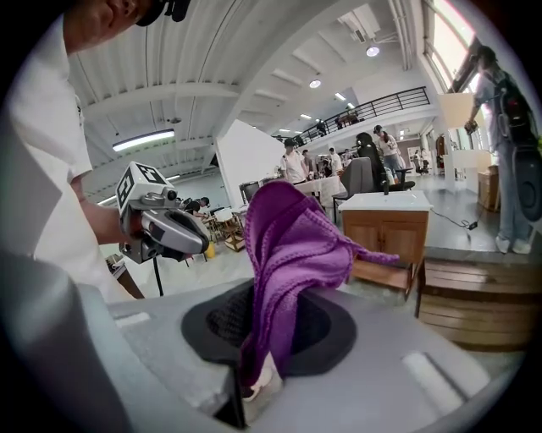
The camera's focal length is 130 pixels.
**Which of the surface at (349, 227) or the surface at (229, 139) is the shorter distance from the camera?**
The surface at (349, 227).

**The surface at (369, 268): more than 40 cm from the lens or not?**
Yes.

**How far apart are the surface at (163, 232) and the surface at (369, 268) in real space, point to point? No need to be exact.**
It comes to 150 cm.

